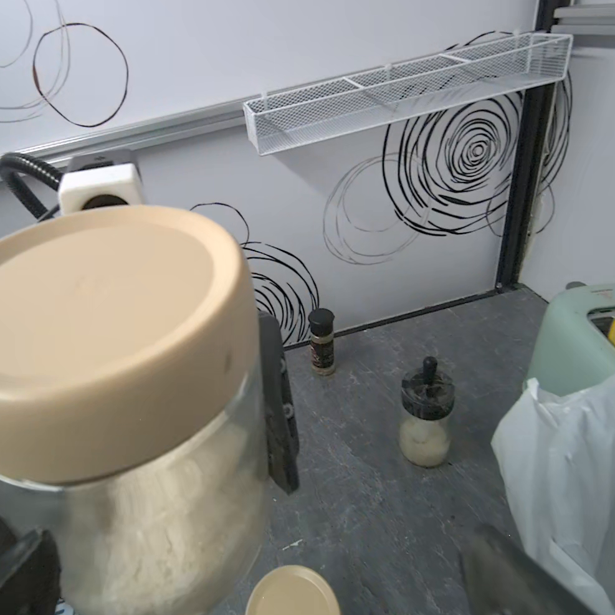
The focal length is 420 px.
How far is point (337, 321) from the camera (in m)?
0.85
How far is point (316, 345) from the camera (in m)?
0.68
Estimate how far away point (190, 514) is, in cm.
10.3
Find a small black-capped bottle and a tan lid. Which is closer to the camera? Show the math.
Small black-capped bottle: pixel (321, 316), depth ~ 66.2 cm
Tan lid: pixel (81, 345), depth ~ 8.5 cm
Depths: 8.5 < 66.2
Closer to the camera: tan lid
